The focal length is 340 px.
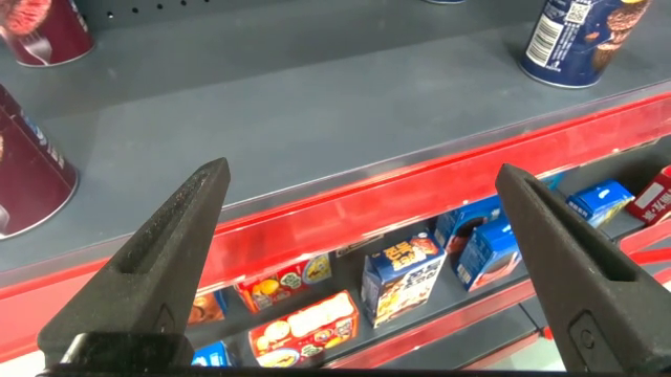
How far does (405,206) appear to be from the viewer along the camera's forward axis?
240 millimetres

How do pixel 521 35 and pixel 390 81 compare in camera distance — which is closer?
pixel 390 81

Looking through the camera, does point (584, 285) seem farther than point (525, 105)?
No

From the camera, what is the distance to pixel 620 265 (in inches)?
3.21

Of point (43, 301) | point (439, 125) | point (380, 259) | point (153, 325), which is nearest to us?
point (153, 325)

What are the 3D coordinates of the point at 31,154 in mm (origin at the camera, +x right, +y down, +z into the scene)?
(-167, -21, 184)

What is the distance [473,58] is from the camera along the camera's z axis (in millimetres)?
324

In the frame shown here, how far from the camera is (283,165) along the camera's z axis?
0.23m

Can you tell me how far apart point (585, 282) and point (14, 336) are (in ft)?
0.86

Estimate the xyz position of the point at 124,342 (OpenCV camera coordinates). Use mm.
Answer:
(-41, 29, 65)

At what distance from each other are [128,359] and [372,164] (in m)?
0.18

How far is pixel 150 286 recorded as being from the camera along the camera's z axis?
0.07 metres

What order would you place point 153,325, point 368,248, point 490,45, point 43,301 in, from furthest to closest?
point 368,248, point 490,45, point 43,301, point 153,325

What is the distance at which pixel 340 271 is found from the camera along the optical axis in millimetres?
616

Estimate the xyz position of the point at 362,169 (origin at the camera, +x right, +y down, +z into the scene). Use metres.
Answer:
(0.017, -0.016, 0.226)

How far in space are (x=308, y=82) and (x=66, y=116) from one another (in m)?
0.19

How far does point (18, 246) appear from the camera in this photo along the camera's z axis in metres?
0.19

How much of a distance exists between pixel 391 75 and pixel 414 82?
0.070ft

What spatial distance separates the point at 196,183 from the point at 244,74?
0.734 ft

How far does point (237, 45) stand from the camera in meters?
0.34

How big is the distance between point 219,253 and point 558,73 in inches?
12.08

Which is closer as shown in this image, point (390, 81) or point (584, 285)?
point (584, 285)

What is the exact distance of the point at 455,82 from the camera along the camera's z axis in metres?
0.30
